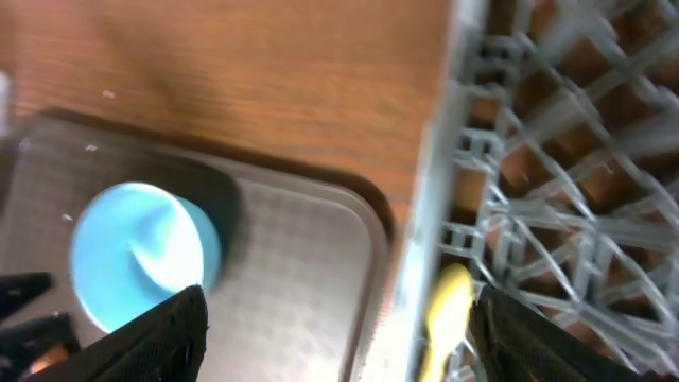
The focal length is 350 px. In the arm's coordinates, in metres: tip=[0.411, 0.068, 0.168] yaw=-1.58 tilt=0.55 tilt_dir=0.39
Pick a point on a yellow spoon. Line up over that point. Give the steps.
Yellow spoon: at (453, 291)
Where the gripper would land: (390, 252)
Error right in the picture ≈ 0.043 m
Error up in the picture ≈ -0.021 m
Picture right, in the arm's axes = (cos(yaw), sin(yaw)) = (cos(-1.58), sin(-1.58)) = (-0.009, -1.000)
Picture up, in the arm's axes = (-sin(yaw), cos(yaw)) = (1.000, -0.009)
Move = error right × picture right + error up × picture up = 0.043 × (-0.009, -1.000) + (-0.021) × (1.000, -0.009) = (-0.021, -0.043) m
Goal = tip + move = (0.411, 0.068) + (-0.021, -0.043) = (0.390, 0.025) m
Length of the move = √((-0.021)² + (-0.043)²) = 0.048 m
Lined up to begin with (within 0.02 m)? 0.048 ≥ 0.02, so no
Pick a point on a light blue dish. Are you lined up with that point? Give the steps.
Light blue dish: at (144, 248)
Where the gripper would land: (390, 252)
Error right in the picture ≈ -0.223 m
Error up in the picture ≈ -0.004 m
Picture right, in the arm's axes = (cos(yaw), sin(yaw)) = (cos(-1.58), sin(-1.58)) = (-0.009, -1.000)
Picture up, in the arm's axes = (-sin(yaw), cos(yaw)) = (1.000, -0.009)
Move = error right × picture right + error up × picture up = -0.223 × (-0.009, -1.000) + (-0.004) × (1.000, -0.009) = (-0.002, 0.223) m
Goal = tip + move = (0.411, 0.068) + (-0.002, 0.223) = (0.409, 0.291) m
Length of the move = √((-0.002)² + 0.223²) = 0.223 m
Lined up (within 0.02 m)? 0.223 ≥ 0.02, so no
